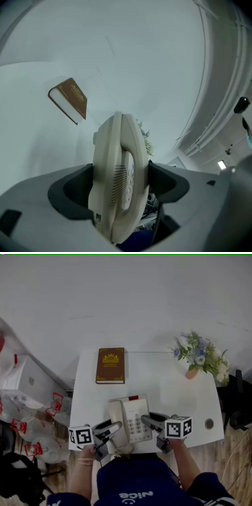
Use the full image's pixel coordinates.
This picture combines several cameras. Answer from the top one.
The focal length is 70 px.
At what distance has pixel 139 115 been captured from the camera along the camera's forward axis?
2.236ft

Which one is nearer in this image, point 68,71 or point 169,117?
point 68,71

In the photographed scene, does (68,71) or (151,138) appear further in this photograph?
(151,138)

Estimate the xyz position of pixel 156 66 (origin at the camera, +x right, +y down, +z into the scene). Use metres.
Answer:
(0.217, -0.414, 0.422)

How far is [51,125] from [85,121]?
0.214m

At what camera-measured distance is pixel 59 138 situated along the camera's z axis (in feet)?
0.524

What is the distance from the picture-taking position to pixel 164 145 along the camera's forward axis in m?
1.663

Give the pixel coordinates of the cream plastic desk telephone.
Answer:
(118, 172)

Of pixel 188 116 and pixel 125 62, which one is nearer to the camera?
pixel 125 62

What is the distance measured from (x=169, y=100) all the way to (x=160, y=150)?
1.536 meters

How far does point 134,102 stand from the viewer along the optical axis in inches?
22.38

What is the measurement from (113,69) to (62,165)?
48.2 centimetres

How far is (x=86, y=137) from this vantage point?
0.303 m

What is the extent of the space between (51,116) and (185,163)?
368.2cm

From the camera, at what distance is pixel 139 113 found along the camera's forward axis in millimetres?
666

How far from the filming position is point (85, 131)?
0.318 meters

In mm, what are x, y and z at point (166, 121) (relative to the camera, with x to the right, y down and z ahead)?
(536, -63, 939)

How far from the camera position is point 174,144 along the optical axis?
6.840 feet
